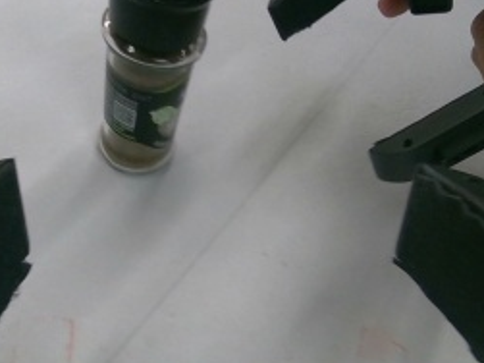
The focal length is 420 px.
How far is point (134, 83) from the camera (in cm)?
16.9
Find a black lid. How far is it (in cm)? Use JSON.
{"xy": [157, 14], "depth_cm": 14.1}
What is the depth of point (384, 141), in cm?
14.4
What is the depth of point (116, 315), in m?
0.187
